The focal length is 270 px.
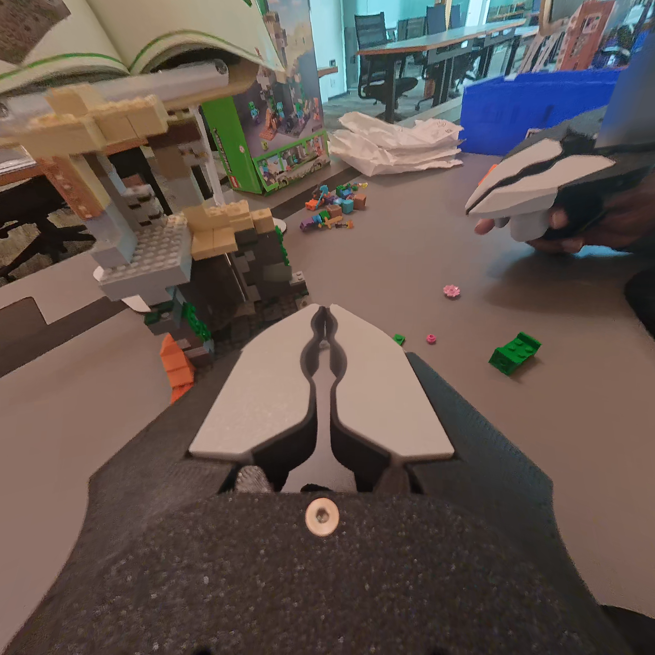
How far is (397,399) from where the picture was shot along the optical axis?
3.06 inches

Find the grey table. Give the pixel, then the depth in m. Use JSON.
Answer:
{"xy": [389, 248], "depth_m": 0.333}

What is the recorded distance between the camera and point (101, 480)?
0.536ft

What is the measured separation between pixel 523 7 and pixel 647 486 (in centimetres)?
695.0

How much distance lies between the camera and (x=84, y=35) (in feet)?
0.698

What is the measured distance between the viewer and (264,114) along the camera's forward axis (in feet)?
1.420

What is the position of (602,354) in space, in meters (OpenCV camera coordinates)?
(0.205, 0.020, 0.204)

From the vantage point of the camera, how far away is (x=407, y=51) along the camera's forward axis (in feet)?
7.943

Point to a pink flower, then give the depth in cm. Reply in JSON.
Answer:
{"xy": [451, 291], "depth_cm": 26.2}

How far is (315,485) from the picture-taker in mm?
165

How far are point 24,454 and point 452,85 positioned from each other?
16.924ft

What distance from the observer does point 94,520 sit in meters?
0.051

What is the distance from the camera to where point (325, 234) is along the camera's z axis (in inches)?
14.67

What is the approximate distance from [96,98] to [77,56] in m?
0.106

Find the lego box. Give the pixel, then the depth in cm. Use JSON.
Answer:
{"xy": [276, 142], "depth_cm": 46.6}

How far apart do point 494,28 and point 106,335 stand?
4.490 metres

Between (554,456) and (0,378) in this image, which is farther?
(0,378)

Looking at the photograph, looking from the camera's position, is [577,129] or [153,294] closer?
[153,294]

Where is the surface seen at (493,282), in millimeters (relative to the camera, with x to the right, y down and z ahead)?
(164, -44, 271)

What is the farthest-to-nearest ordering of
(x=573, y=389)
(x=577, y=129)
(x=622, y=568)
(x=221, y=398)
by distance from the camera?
(x=577, y=129)
(x=573, y=389)
(x=622, y=568)
(x=221, y=398)
